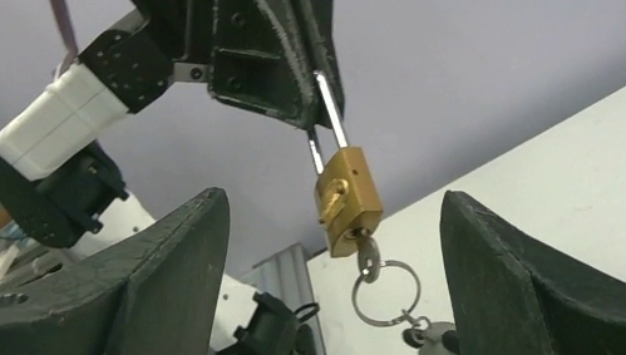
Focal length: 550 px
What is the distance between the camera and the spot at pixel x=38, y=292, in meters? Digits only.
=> 0.080
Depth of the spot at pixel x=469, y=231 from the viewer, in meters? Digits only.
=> 0.117
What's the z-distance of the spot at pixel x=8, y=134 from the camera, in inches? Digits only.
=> 19.0
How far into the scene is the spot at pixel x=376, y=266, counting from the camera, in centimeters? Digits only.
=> 18.0
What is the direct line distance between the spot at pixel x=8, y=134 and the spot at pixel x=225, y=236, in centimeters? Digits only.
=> 41.3
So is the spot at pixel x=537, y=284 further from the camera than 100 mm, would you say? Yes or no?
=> No
